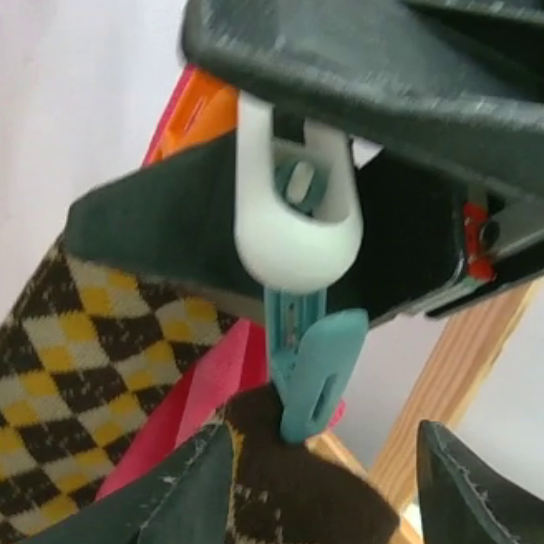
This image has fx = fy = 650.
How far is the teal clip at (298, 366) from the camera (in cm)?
16.1
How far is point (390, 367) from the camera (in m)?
0.764
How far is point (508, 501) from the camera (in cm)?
9.5
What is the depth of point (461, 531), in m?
0.097
